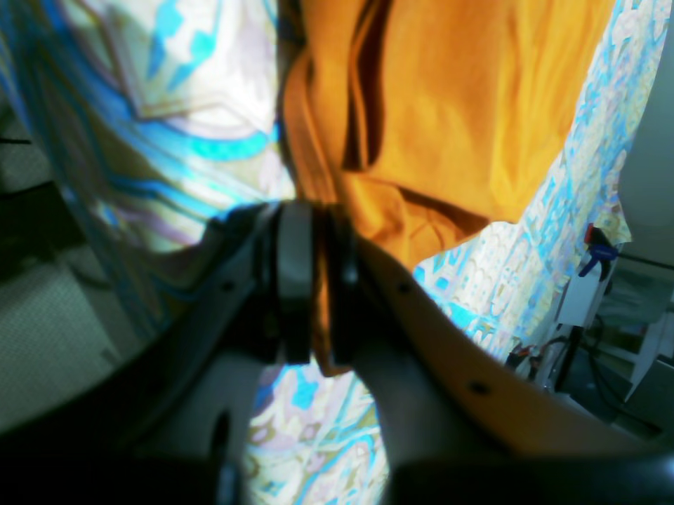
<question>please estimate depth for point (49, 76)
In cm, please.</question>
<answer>7.8 cm</answer>
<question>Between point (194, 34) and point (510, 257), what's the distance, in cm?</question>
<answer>32.1 cm</answer>
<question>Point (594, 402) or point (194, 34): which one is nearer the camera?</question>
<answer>Point (194, 34)</answer>
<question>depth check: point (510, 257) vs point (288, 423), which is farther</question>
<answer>Point (510, 257)</answer>
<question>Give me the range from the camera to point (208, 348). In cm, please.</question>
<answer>6.4 cm</answer>
